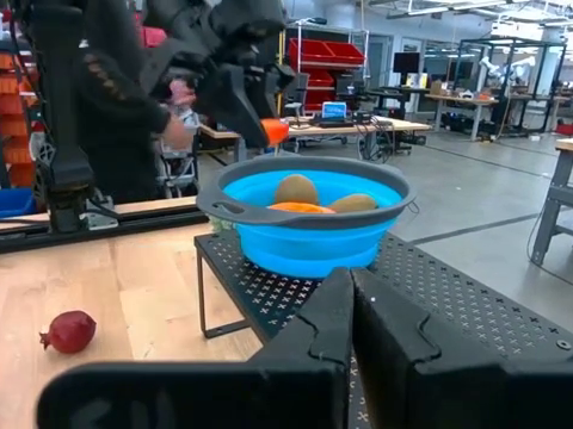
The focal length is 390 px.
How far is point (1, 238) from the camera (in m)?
0.668
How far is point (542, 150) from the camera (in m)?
6.281
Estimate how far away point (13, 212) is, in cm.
208.7
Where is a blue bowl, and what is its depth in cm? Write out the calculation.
Position in the image: (299, 244)
Endpoints: (219, 218), (395, 218)
Span in the image = 395 - 219 = 176 px
Real span ~ 14.9 cm
Depth = focal length * real span / span in the image = 390 * 14.9 / 176 = 33.0 cm
